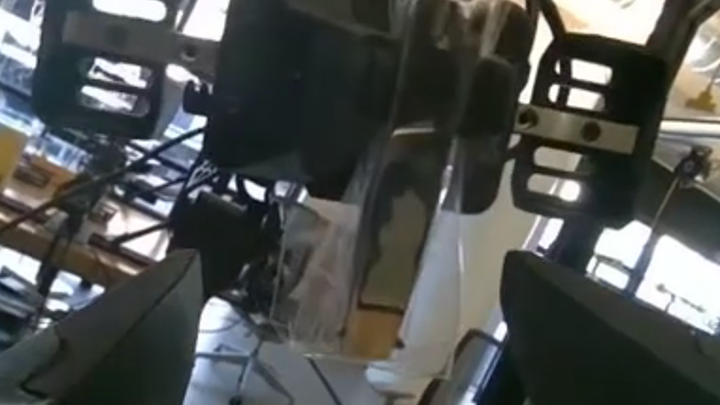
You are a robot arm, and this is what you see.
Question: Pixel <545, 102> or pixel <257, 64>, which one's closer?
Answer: pixel <257, 64>

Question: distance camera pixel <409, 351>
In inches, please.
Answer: about 4.9 in

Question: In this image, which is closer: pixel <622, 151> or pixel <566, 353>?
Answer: pixel <566, 353>

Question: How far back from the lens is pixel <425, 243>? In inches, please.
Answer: about 4.5 in

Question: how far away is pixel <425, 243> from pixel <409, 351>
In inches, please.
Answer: about 0.9 in

